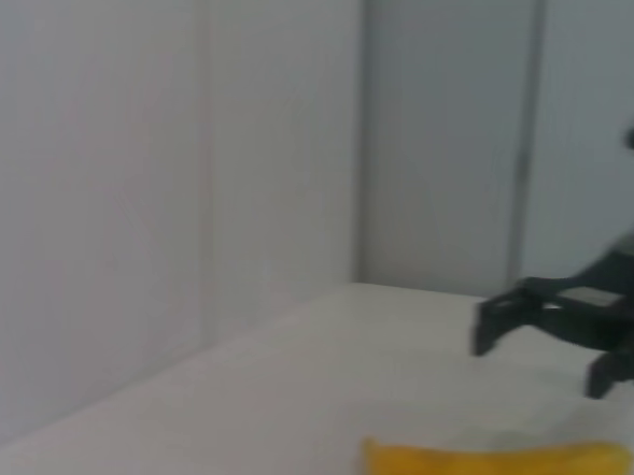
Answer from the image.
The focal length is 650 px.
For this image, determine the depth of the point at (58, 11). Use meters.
0.561
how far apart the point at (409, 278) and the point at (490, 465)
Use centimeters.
71.7
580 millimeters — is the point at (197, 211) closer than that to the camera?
no
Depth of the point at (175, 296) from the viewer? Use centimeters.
73.7
